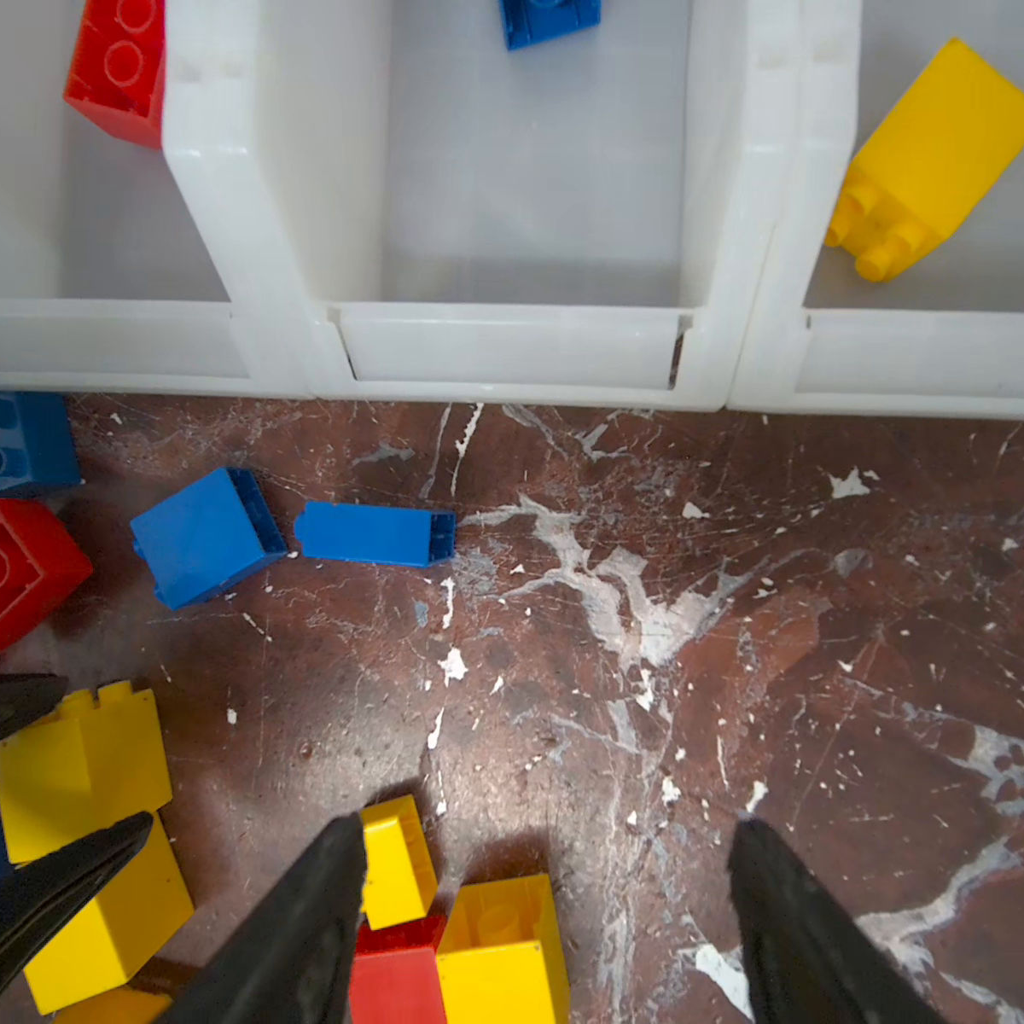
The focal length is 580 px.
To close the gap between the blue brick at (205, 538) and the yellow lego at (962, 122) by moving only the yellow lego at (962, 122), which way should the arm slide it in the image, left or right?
left
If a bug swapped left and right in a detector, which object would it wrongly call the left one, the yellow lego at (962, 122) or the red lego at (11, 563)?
the yellow lego
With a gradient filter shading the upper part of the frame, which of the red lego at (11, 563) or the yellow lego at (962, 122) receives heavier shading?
the yellow lego
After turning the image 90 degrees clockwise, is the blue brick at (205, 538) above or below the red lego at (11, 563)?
below
